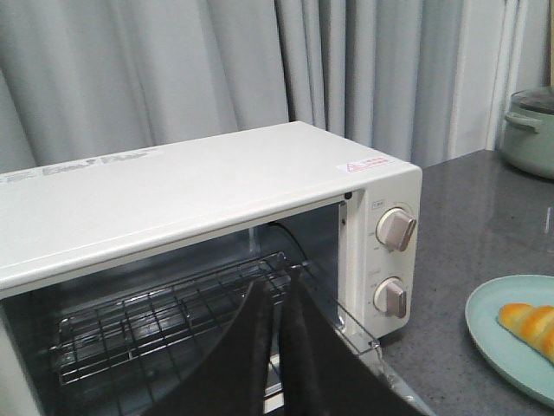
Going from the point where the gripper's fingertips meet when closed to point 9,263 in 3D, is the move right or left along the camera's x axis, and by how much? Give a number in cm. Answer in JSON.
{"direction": "left", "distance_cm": 15.9}

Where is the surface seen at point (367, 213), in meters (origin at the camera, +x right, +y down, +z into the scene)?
(0.074, 0.019, 0.349)

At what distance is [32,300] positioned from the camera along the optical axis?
35.4cm

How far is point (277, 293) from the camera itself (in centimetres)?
10.3

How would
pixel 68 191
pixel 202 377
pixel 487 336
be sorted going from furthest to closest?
pixel 487 336, pixel 68 191, pixel 202 377

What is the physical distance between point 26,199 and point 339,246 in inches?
10.27

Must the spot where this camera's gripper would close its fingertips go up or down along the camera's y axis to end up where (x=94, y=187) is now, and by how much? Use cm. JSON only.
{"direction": "up", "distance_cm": 3.6}

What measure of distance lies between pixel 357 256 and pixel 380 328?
8.5 centimetres

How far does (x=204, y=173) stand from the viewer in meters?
0.373

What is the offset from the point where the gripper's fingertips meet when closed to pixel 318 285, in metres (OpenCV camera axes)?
(0.042, 0.064, 0.320)

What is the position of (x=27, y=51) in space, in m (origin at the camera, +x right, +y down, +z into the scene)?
(-0.291, -0.162, 0.502)

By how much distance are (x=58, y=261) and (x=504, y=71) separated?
948 mm

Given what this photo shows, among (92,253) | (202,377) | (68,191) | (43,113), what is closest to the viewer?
(202,377)

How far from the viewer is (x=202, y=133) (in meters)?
0.614

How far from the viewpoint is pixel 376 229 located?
0.359 metres

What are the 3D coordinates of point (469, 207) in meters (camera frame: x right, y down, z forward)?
(0.322, 0.028, 0.720)

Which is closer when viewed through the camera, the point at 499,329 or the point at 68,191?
the point at 68,191

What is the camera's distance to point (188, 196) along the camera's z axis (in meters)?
0.331

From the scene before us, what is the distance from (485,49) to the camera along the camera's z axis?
88.8 cm

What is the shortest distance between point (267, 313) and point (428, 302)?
0.467 meters

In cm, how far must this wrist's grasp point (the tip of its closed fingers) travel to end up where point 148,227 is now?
19.2

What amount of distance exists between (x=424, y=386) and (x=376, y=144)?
0.546 m

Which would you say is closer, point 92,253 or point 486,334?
point 92,253

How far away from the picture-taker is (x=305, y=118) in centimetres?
72.7

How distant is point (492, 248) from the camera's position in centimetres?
60.7

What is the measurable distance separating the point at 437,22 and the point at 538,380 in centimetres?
65.8

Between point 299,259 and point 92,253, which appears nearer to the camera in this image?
point 92,253
